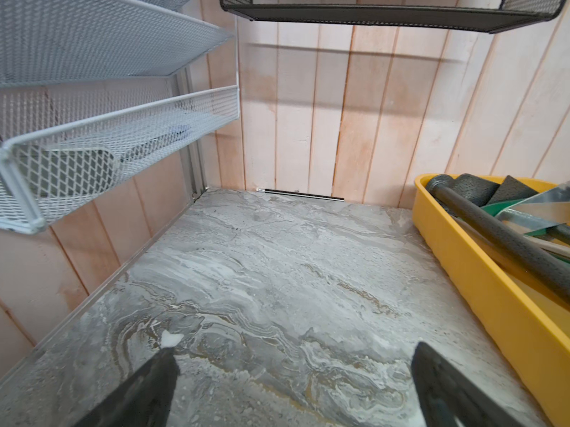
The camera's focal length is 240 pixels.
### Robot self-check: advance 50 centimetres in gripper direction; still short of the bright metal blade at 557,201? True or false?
False.

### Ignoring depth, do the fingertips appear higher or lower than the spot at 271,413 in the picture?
Higher.

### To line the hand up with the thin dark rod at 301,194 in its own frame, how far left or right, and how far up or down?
1.7 centimetres right; 8.9 centimetres down.

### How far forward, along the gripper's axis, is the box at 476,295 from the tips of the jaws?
Roughly 12.2 centimetres.

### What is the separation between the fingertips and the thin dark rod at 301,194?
Roughly 39.6 centimetres.

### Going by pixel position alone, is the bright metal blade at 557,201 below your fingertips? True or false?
False.

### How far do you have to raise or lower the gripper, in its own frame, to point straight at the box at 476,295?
8.8 centimetres down.

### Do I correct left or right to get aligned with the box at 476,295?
Right.

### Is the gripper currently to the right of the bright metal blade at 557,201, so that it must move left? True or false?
False.

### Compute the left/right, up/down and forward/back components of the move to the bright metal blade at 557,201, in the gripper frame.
37.1 centimetres right; 4.3 centimetres down; 24.7 centimetres forward.

